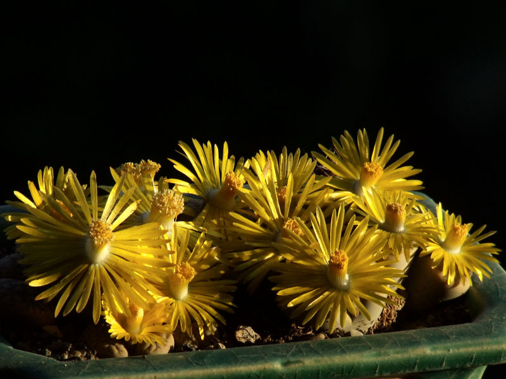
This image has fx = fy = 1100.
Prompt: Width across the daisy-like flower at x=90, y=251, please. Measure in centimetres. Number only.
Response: 3.7

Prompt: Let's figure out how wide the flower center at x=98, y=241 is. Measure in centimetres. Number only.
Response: 0.6

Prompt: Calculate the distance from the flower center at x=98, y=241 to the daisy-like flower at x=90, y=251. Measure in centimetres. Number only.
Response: 0.4

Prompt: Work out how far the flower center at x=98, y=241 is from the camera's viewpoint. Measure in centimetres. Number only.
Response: 26.7

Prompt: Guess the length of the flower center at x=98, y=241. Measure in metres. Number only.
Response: 0.011

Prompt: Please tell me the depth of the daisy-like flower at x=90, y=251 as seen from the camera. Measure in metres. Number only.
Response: 0.270

